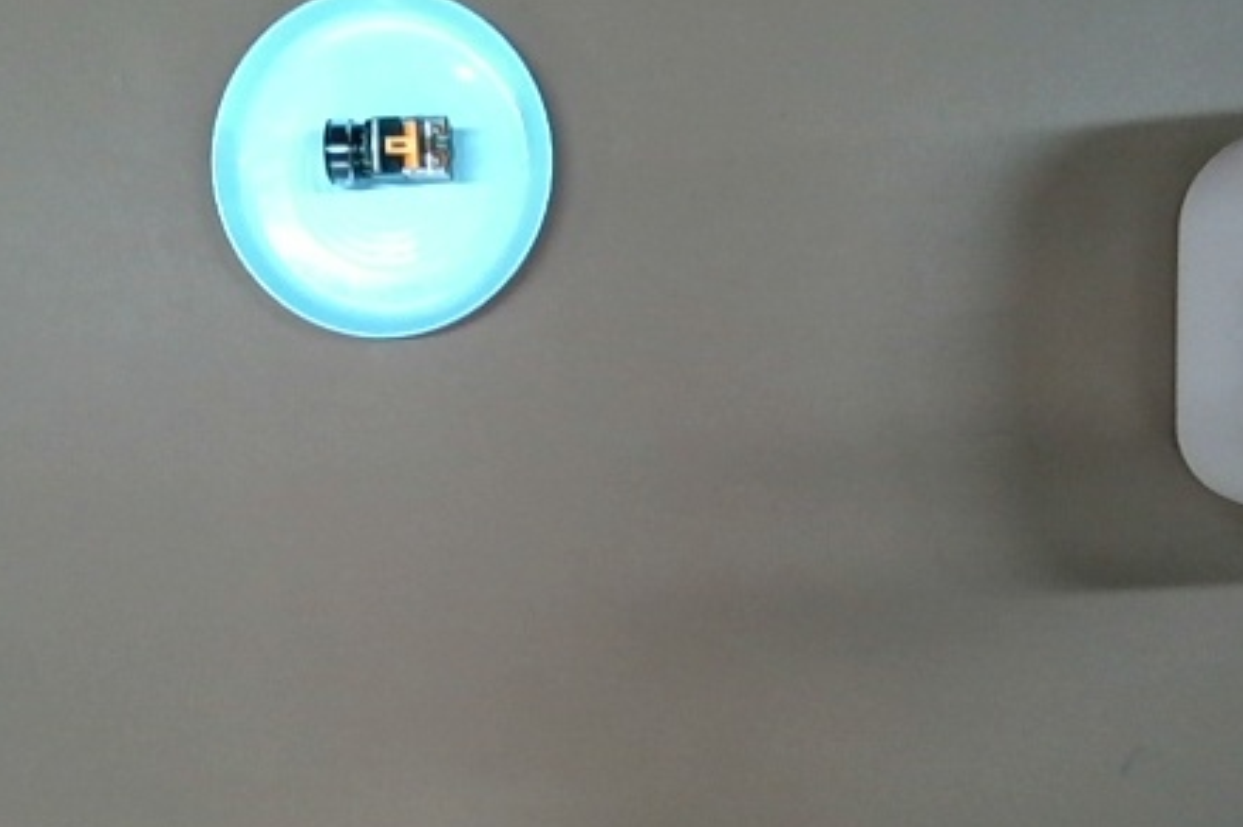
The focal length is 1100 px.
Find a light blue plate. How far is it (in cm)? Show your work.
Location: (366, 261)
Edges: (213, 161), (550, 161)
Size in the image = 550 - 213 = 337 px
Physical size ≈ 18.4 cm
Distance from the camera = focal length · physical size / size in the image = 1100 · 18.4 / 337 = 60.1 cm
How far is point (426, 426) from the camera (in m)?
0.630
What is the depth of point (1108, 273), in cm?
59.9
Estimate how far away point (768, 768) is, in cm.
64.9
